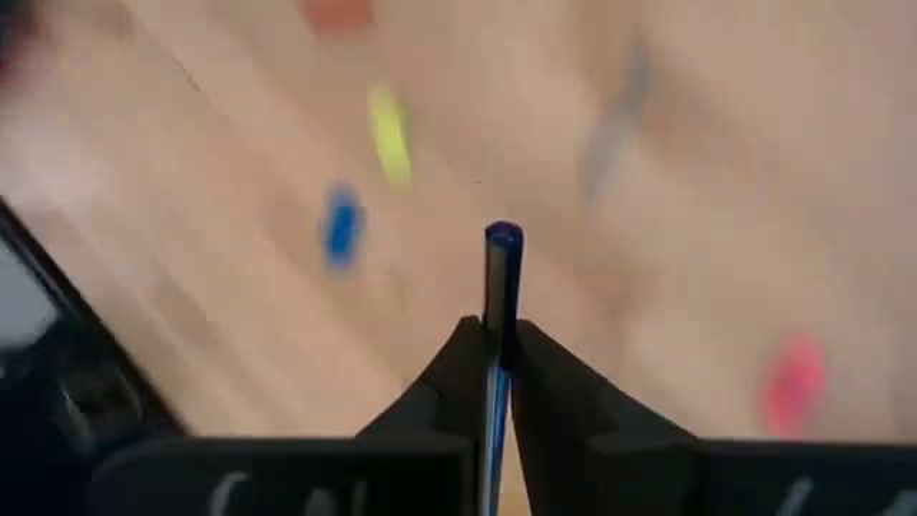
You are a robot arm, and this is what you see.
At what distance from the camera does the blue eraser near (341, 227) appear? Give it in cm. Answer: 35.0 centimetres.
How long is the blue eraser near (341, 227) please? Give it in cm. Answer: 6.0 centimetres.
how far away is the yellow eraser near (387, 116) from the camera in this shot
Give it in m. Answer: 0.330 metres.
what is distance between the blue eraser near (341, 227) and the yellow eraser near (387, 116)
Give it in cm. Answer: 8.8 centimetres.
